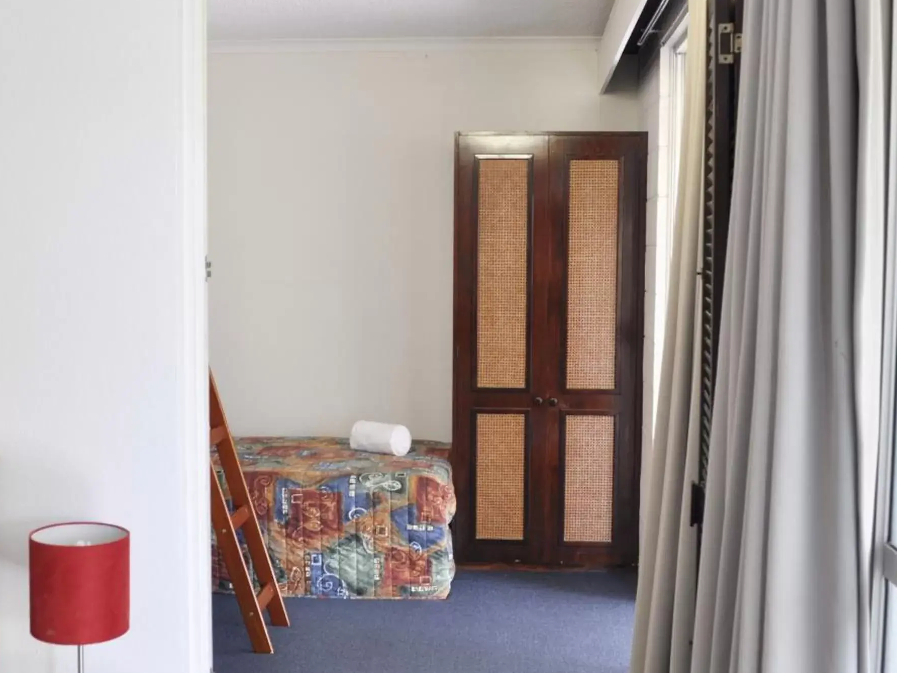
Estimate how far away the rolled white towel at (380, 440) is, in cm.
430.9
